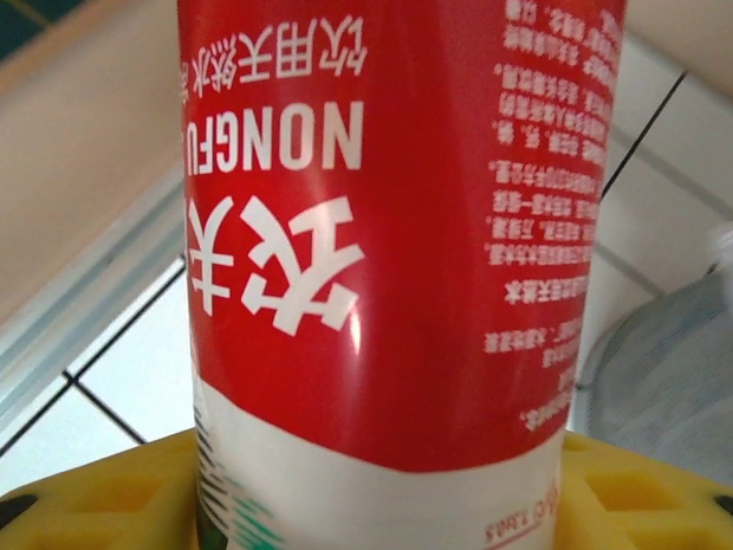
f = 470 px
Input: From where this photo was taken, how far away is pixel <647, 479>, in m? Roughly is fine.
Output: 0.07 metres
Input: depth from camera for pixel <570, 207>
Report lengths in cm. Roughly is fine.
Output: 6 centimetres
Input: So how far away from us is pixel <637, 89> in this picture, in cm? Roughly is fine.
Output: 40 centimetres
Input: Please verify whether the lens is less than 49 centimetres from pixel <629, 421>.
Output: Yes
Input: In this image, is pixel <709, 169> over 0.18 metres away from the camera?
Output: Yes
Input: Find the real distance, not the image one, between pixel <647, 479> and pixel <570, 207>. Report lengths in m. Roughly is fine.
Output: 0.04 metres
